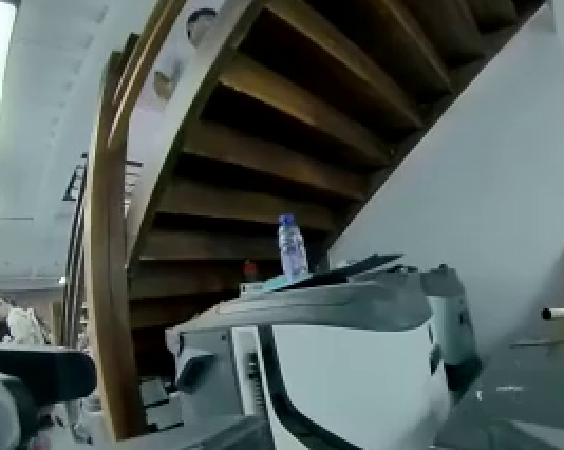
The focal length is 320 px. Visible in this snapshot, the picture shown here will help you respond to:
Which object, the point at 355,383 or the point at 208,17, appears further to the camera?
the point at 208,17

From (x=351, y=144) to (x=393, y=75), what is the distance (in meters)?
0.432

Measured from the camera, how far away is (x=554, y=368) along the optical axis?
16.00 inches

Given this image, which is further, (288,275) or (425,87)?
(425,87)

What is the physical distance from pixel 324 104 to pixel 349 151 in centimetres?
31.9

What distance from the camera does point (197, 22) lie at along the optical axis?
129.1 cm

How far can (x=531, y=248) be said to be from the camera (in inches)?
51.80

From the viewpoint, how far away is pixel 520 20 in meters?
1.340

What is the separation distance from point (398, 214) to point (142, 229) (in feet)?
4.536

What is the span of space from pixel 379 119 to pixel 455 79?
55.9cm

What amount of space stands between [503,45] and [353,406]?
80.21 inches

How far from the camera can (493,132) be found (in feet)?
4.940

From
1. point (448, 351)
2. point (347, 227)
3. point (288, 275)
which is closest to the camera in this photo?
point (288, 275)

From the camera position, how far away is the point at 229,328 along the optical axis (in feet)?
2.366

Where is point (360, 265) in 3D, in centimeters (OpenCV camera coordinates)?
(19.0, 9.9, 76.6)

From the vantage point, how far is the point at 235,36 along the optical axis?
970 millimetres

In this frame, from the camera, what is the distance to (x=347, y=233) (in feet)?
6.856

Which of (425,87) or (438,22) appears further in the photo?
(425,87)

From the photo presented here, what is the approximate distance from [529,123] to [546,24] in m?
0.692

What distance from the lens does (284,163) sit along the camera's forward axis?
1558 mm

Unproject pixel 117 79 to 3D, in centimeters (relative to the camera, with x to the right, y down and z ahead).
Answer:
(-86.6, -73.5, 159.5)

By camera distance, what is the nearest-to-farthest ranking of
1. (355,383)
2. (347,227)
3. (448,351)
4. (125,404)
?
(355,383) → (448,351) → (125,404) → (347,227)

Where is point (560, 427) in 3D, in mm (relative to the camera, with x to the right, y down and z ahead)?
(316, 244, 232)
